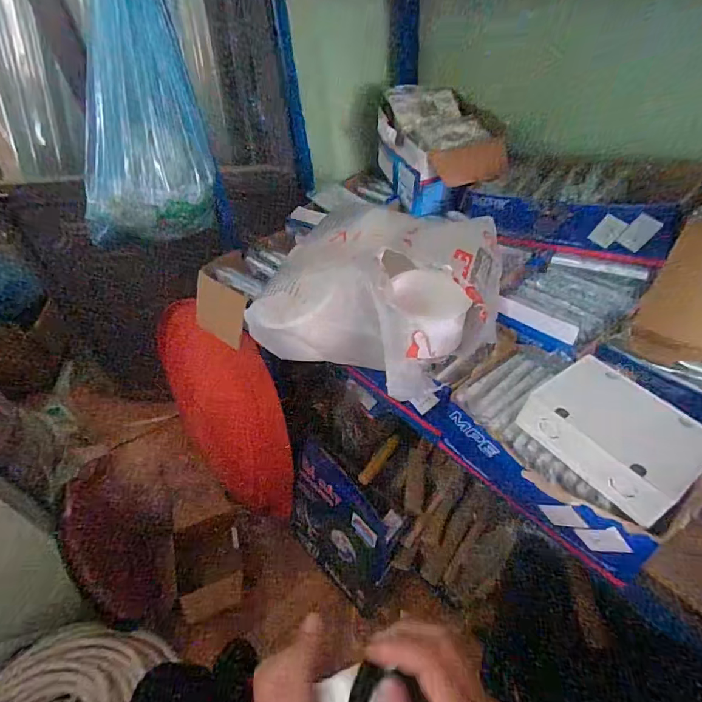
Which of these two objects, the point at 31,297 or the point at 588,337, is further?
the point at 31,297

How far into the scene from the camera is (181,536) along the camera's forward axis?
108.0 cm

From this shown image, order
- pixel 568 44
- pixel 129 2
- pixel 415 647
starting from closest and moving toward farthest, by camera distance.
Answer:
pixel 415 647 < pixel 129 2 < pixel 568 44

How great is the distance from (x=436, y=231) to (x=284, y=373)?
0.554 meters

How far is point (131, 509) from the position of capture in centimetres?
104.0

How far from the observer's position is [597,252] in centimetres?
57.6

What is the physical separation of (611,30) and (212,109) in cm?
77.5

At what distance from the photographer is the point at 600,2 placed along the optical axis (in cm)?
63.0

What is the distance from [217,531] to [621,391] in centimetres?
102.5

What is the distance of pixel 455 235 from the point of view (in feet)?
1.775

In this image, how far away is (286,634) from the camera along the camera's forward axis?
41.16 inches

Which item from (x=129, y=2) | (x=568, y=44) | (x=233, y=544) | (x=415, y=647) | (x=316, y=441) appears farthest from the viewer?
(x=233, y=544)

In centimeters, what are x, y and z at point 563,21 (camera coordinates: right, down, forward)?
(33.4, -51.9, 66.8)

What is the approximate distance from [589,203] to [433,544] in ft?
2.376

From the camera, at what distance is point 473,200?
0.673m

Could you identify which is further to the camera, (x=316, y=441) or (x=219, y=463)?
(x=219, y=463)

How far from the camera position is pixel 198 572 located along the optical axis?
3.483ft

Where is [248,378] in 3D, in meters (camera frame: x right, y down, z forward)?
(-0.294, 0.079, 1.211)

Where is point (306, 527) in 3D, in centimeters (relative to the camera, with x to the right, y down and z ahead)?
(-11.2, 44.3, 106.6)

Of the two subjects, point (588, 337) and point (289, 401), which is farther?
point (289, 401)

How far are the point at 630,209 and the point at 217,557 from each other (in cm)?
113.5

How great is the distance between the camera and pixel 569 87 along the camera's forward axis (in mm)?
704

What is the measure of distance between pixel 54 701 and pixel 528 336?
1108 millimetres
